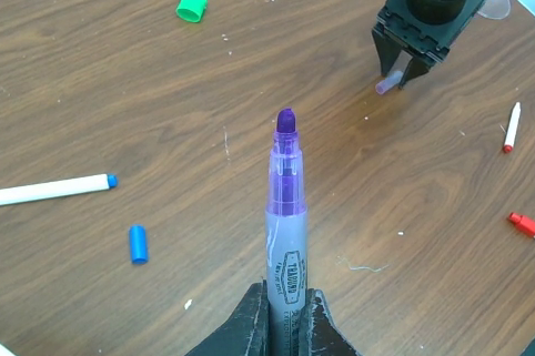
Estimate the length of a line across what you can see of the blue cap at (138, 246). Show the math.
Actual span ≈ 3.3 cm
Endpoints: (136, 225), (140, 262)
Span in the image = √((140 − 136)² + (262 − 225)²) = 37 px
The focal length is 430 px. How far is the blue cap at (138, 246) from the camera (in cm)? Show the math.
Distance = focal length × actual span ÷ span in the image = 430 × 3.3 ÷ 37 = 38.4 cm
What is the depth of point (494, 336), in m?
0.41
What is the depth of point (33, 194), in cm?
35.7
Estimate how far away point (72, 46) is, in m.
0.43
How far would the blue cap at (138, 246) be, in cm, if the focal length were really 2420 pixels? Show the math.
Distance = focal length × actual span ÷ span in the image = 2420 × 3.3 ÷ 37 = 215.8 cm
